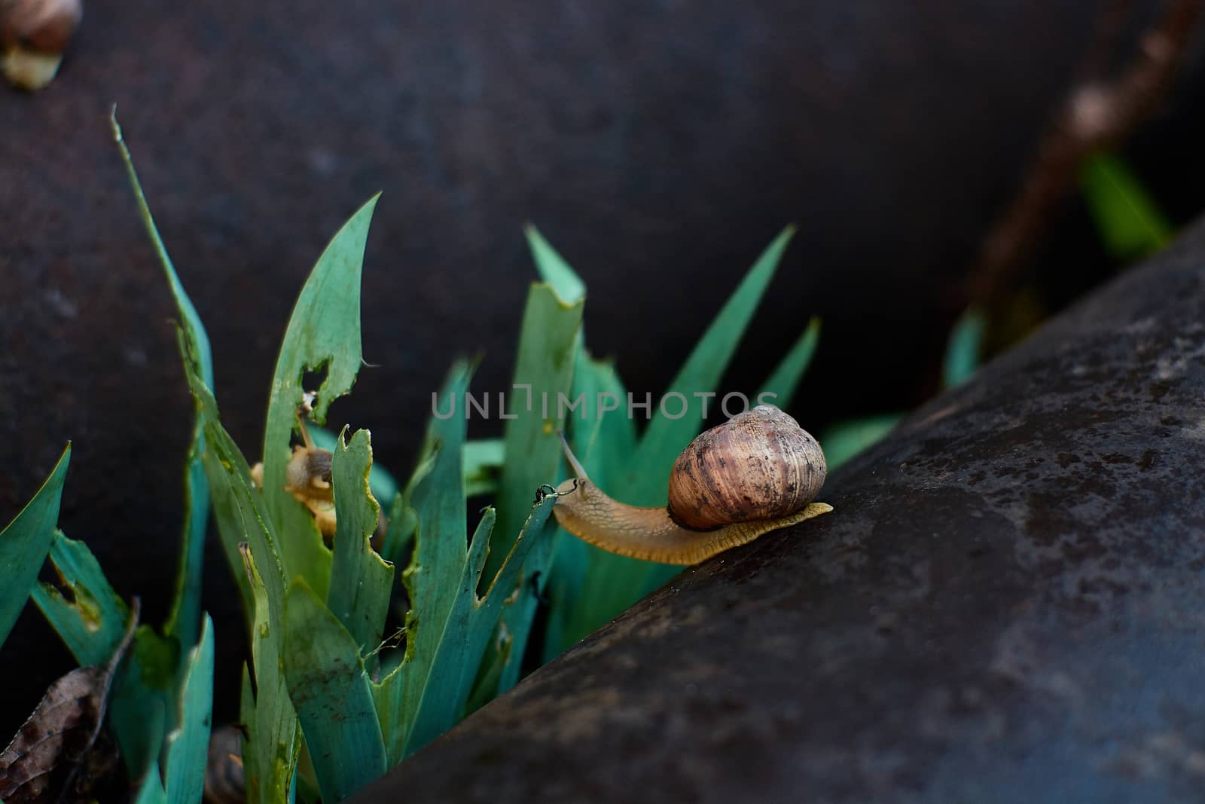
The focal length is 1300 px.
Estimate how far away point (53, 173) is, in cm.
31.5
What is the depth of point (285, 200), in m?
0.36
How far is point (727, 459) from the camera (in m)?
0.25
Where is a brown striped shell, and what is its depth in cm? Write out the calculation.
Pixel: (746, 472)
Edges: (669, 499), (819, 445)
Apparent size = √((819 - 669)² + (499 - 445)²) = 159 px
True size ≈ 3.1 cm
Distance = focal length · true size / apparent size = 1300 · 3.1 / 159 = 25.3 cm
